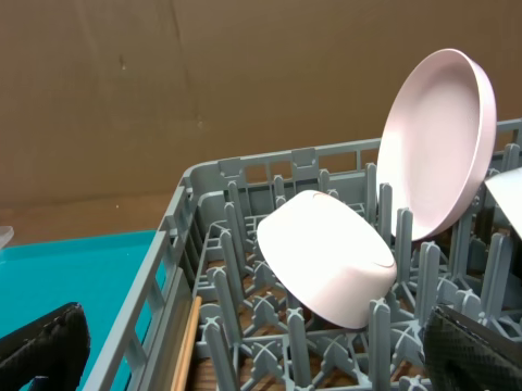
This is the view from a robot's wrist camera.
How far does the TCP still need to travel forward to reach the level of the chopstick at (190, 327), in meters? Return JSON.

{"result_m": 0.160}

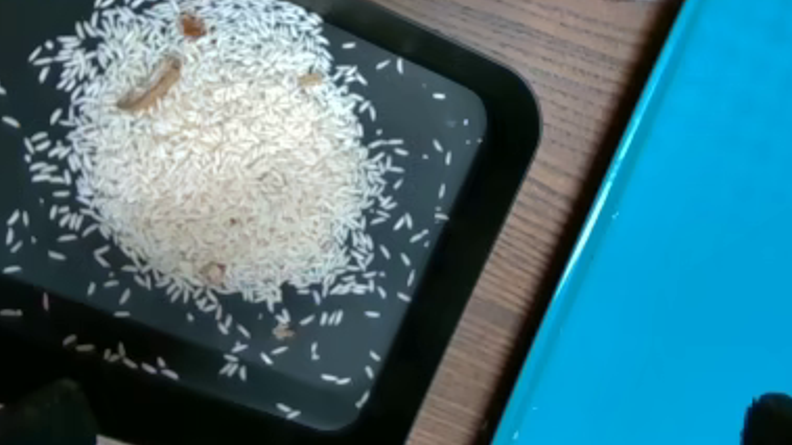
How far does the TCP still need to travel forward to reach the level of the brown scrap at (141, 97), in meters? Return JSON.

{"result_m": 0.185}

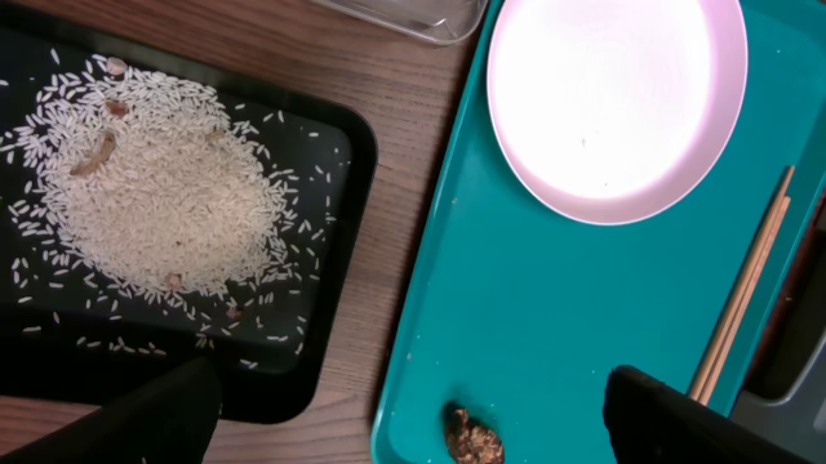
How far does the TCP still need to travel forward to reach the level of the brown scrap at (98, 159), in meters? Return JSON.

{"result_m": 0.150}

